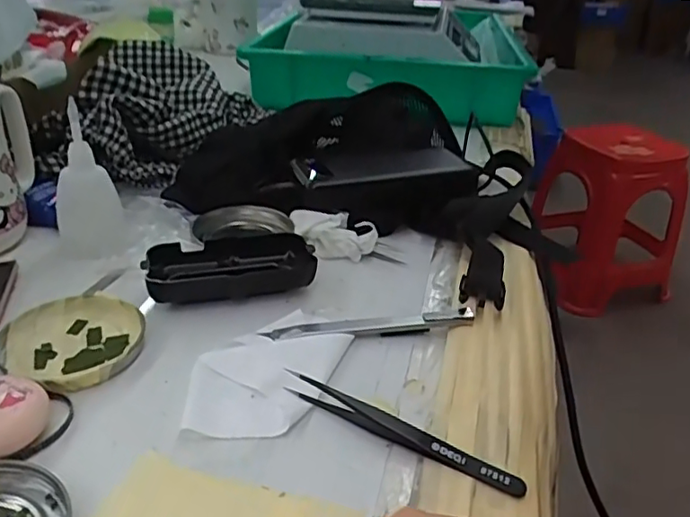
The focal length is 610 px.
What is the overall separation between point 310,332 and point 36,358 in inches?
6.15

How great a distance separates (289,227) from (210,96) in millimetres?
217

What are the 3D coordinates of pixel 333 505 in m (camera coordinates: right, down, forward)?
(-0.005, 0.111, 0.275)

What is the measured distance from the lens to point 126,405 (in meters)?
0.326

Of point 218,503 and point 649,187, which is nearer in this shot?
point 218,503

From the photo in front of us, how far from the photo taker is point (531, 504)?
278 millimetres

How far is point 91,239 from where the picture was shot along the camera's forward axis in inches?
17.49

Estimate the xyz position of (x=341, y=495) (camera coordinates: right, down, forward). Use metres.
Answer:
(-0.001, 0.109, 0.280)

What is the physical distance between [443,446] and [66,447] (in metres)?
0.182

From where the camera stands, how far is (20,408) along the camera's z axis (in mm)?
285

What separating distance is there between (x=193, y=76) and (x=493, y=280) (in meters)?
0.413

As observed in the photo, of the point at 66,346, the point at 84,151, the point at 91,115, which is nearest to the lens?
the point at 66,346

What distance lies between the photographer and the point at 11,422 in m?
0.280

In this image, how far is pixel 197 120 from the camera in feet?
1.934

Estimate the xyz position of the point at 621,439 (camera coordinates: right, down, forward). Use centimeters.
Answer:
(59.9, 39.1, 131.3)

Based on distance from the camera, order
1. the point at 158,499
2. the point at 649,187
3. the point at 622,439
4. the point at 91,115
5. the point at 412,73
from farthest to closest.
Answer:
1. the point at 649,187
2. the point at 622,439
3. the point at 412,73
4. the point at 91,115
5. the point at 158,499

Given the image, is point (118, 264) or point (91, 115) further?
point (91, 115)

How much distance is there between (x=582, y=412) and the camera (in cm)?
131.1

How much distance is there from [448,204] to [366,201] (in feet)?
0.215

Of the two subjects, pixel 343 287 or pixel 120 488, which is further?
pixel 343 287

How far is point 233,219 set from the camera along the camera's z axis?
50.1cm

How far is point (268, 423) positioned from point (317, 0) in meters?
0.743

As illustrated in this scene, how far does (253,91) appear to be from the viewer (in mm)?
817
